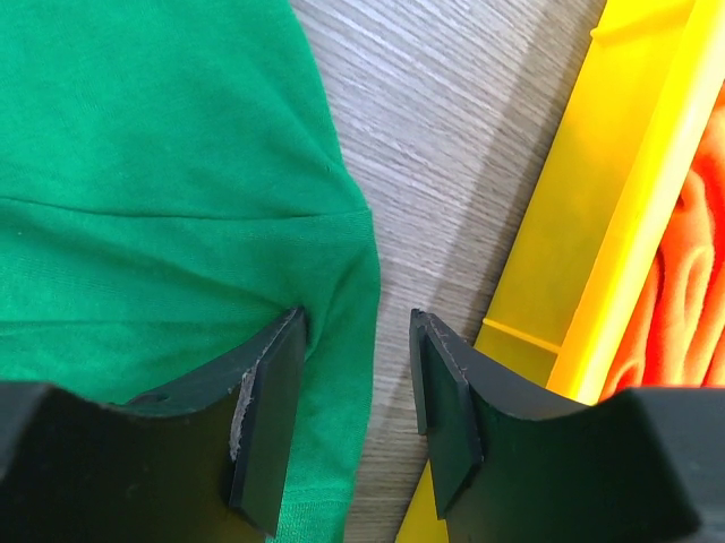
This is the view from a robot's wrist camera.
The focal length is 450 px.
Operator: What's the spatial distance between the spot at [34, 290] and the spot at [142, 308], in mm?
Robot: 27 mm
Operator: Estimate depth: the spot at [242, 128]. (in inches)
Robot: 5 in
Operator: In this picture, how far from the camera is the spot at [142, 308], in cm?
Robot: 13 cm
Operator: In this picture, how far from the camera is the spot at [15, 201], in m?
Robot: 0.11 m
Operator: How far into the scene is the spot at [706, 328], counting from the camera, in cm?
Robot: 15 cm
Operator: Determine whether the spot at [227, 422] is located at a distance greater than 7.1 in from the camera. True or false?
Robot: False
